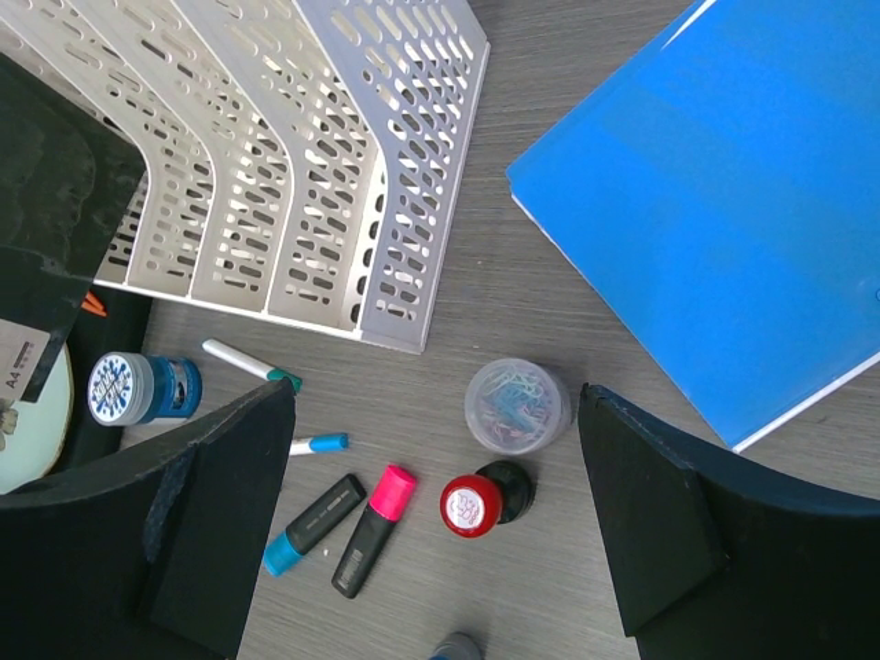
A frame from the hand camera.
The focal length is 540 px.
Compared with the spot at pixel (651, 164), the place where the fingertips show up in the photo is lower.
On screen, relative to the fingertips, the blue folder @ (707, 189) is higher.
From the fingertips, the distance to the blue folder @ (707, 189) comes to 28 cm.
